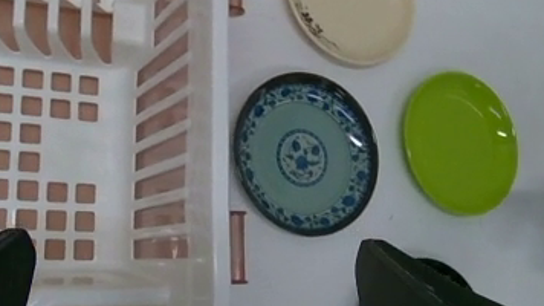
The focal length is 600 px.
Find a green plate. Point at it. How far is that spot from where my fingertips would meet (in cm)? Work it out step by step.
Where the fingertips would meet: at (191, 245), depth ≈ 14.9 cm
Green plate: at (457, 127), depth ≈ 63.2 cm
Forward = object depth - fingertip depth = 63.2 - 14.9 = 48.3 cm
Right of the fingertips ≈ 26.2 cm
Down from the fingertips ≈ -7.0 cm
Total distance = √(forward² + right² + down²) = √(48.3² + 26.2² + (-7.0)²) = 55.4 cm
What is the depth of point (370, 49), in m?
0.604
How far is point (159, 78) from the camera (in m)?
0.427
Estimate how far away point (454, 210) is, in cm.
60.3
